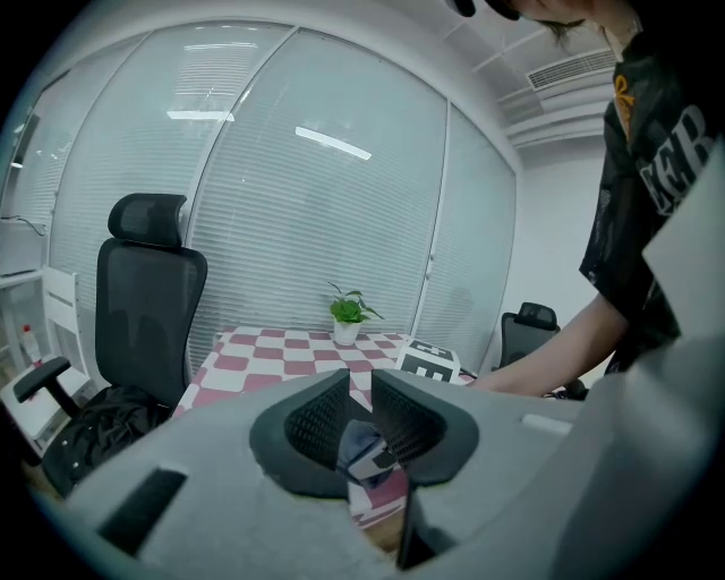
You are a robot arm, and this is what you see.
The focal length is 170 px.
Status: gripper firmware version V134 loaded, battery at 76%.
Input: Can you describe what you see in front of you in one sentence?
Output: My gripper is in front of a checked table with a potted plant on it, in an office-like room with black chairs, glass partitions and a person in a black shirt standing on the right.
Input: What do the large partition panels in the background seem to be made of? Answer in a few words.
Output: Glass with metal frames
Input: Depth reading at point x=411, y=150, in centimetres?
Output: ~74.3 centimetres
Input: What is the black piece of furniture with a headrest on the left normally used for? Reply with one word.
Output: Sitting
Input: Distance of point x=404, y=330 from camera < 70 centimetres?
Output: no
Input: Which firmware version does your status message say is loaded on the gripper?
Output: The gripper has firmware version V134 loaded.
